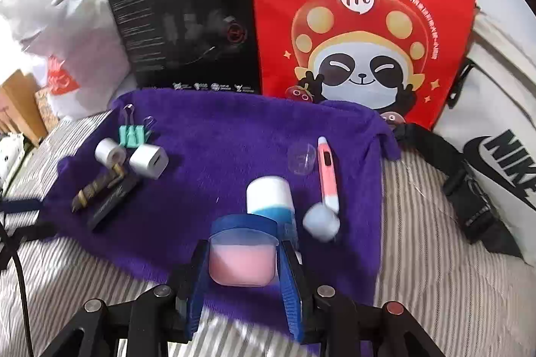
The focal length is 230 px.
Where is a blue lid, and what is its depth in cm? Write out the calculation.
Position in the image: (232, 221)
Edge pixels: (211, 224), (277, 225)
Span in pixels = sqrt((277 - 211)^2 + (225 - 224)^2) = 66 px
Real span: about 3.4 cm
Distance from the camera = focal length * real span / span in pixels = 230 * 3.4 / 66 = 11.8 cm
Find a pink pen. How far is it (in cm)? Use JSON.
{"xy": [325, 154], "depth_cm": 20.9}
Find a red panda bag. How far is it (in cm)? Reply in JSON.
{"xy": [363, 16], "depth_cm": 15.4}
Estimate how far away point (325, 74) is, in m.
0.217
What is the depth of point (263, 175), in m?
0.222
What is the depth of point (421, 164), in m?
0.215
